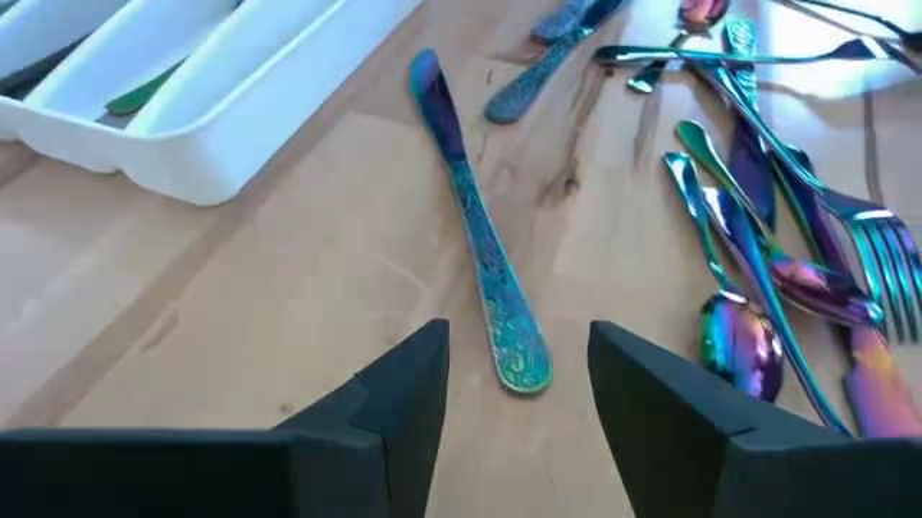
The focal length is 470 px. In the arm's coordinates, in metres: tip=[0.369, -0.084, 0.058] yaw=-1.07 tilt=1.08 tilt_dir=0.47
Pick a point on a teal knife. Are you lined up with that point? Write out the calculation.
Teal knife: pixel (468, 200)
Going straight down, the gripper lands at: (487, 433)
Gap right in the picture: about -0.006 m
Gap up in the picture: about 0.101 m
Picture right, in the arm's axes = (cos(yaw), sin(yaw)) = (cos(-1.07), sin(-1.07)) = (0.480, -0.877)
Picture up, in the arm's axes = (-sin(yaw), cos(yaw)) = (0.877, 0.480)
Move = gap right * picture right + gap up * picture up = -0.006 * (0.480, -0.877) + 0.101 * (0.877, 0.480) = (0.086, 0.054) m
Goal = tip + move = (0.369, -0.084) + (0.086, 0.054) = (0.455, -0.030) m
Distance to move = sqrt(0.086^2 + 0.054^2) = 0.102 m
Lined up (within 0.02 m)? 0.102 >= 0.02, so no
